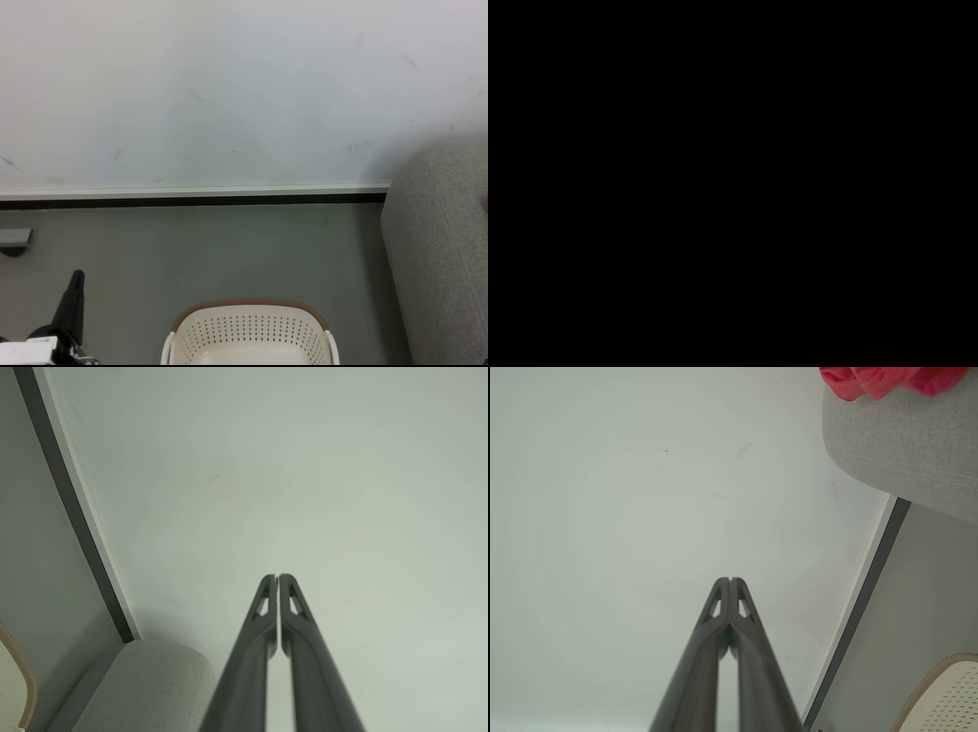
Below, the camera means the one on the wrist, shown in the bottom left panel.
closest to lens, the point at column 48, row 629 or the point at column 353, row 393 ... the point at column 353, row 393
more remote of the point at column 458, row 710 and the point at column 61, row 511 ... the point at column 458, row 710
which farther the point at column 135, row 432 or the point at column 329, row 385 ... the point at column 135, row 432
the wall @ column 299, row 516 to the point at column 58, row 588 dist ... 59 centimeters
distance camera to the wall @ column 299, row 516 ... 60 centimeters
the point at column 58, row 588 distance from viewpoint ... 63 centimeters
